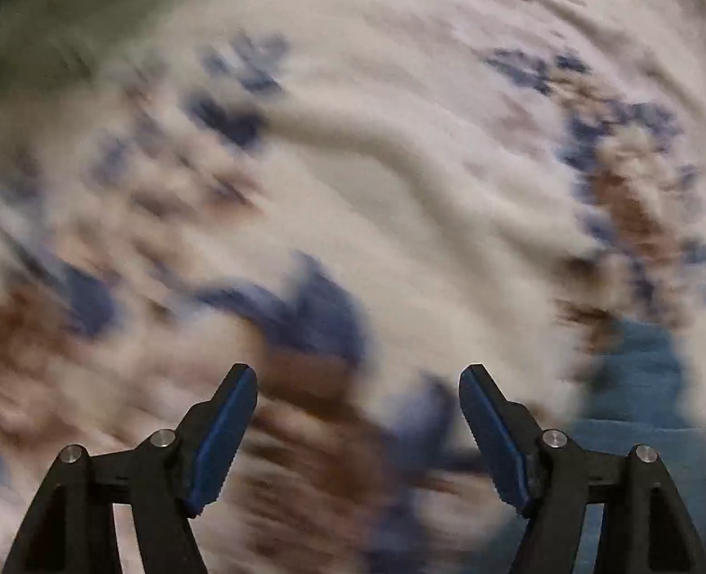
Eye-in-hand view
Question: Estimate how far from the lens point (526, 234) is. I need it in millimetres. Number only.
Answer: 149

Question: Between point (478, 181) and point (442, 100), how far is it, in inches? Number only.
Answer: 2.0

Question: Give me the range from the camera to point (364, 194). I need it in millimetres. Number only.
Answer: 149

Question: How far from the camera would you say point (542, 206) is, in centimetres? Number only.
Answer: 15.2

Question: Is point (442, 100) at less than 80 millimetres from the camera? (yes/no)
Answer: no

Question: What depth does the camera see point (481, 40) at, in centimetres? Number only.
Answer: 16.4

